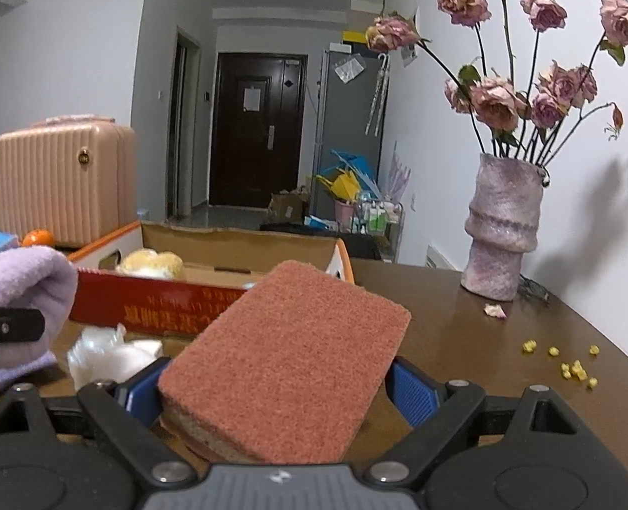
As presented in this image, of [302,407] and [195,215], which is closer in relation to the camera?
[302,407]

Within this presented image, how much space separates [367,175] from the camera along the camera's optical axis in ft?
8.387

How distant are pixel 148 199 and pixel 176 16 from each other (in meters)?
1.860

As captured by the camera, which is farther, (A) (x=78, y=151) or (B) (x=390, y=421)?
(A) (x=78, y=151)

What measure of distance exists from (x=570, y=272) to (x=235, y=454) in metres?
0.764

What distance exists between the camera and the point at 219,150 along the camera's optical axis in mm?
4766

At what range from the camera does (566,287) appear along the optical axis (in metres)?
0.636

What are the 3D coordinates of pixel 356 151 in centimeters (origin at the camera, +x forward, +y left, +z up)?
(306.7, -36.5, 87.8)

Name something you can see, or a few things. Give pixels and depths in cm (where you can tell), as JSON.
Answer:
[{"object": "rust-coloured sponge", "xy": [286, 364], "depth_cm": 12.0}, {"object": "clear crinkled bag", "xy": [106, 354]}]

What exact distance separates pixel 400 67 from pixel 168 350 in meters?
2.618

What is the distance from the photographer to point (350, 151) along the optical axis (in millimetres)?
3069

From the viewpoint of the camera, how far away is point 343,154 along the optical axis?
282.8cm

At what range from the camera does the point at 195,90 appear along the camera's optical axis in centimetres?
385.4

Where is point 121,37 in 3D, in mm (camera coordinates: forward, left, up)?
(2285, 1469, 1759)

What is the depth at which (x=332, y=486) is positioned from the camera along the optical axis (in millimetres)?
51

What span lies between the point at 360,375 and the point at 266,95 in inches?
195.54

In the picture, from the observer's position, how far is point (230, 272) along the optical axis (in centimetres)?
57.6

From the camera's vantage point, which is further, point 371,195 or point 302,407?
point 371,195
